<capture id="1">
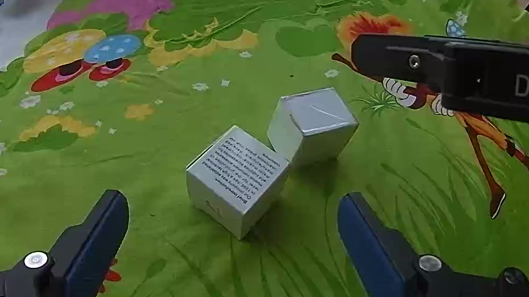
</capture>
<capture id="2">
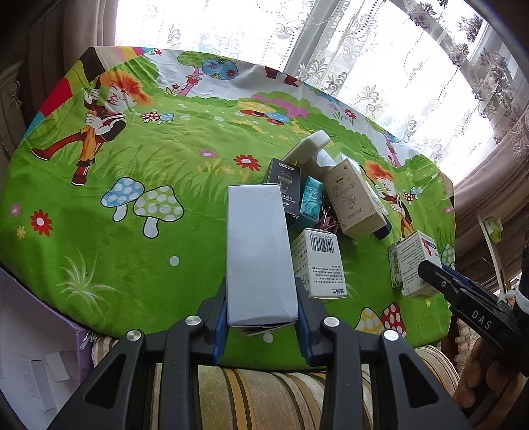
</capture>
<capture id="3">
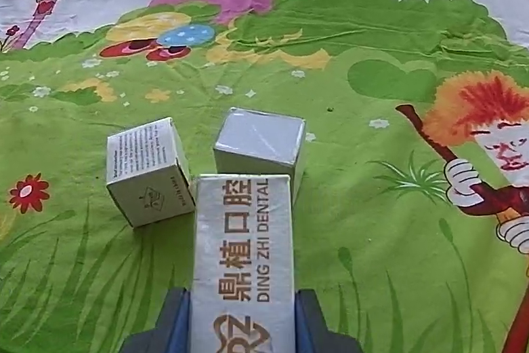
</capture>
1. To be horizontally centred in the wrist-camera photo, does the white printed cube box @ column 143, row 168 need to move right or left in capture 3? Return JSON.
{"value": "right"}
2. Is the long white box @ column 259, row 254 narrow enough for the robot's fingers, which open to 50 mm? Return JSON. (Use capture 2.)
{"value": true}
